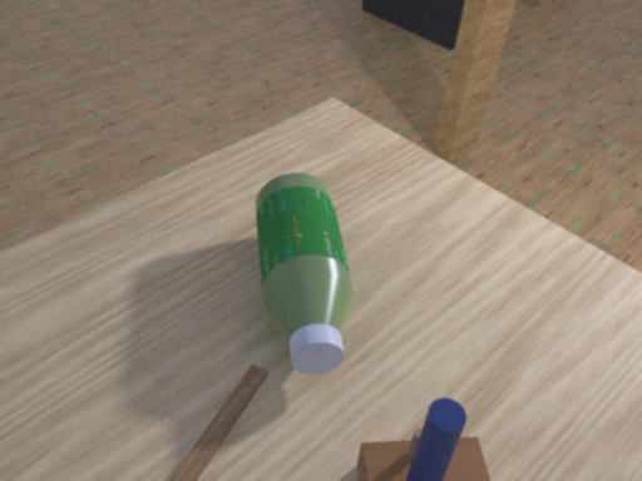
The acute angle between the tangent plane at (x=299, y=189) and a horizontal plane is 1°.
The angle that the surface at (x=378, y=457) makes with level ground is 0°.
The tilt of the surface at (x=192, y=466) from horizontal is 1°.
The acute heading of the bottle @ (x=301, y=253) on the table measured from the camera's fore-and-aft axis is 11°.
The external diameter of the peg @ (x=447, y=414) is 1.6 centimeters.
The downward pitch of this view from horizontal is 43°.
